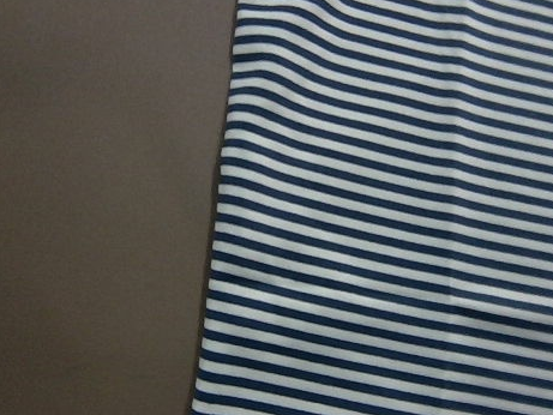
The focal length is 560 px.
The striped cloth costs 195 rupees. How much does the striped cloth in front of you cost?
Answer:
The striped cloth costs 195 rupees.
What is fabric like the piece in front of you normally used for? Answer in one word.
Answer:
Clothing
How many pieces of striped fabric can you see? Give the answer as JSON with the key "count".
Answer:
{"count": 1}
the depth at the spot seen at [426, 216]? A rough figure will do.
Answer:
about 209 millimeters
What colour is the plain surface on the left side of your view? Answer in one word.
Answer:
Brown
